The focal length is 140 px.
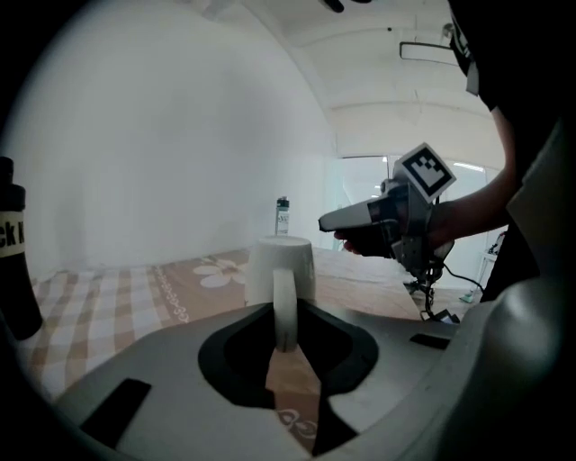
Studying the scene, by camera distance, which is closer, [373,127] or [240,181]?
[240,181]

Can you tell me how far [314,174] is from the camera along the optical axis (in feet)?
4.08

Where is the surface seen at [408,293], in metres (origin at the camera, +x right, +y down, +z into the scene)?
(0.288, 0.153, 0.246)

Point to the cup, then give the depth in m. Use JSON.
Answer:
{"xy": [279, 263], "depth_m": 0.107}

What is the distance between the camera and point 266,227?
740mm

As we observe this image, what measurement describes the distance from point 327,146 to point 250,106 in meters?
1.30

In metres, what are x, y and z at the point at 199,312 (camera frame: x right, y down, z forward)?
(-0.141, 0.132, 0.173)

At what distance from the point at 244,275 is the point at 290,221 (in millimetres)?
658

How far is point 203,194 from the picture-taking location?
1.395 feet

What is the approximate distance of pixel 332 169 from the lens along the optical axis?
1.77m

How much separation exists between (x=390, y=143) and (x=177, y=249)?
9.771ft

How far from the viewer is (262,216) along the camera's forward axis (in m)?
0.70

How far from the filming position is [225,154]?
473 mm

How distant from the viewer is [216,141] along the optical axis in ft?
1.40

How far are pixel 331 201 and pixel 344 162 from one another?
1174 mm

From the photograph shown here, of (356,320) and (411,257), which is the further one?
(411,257)

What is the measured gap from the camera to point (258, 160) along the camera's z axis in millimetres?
633

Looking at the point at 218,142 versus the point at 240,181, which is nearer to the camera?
the point at 218,142
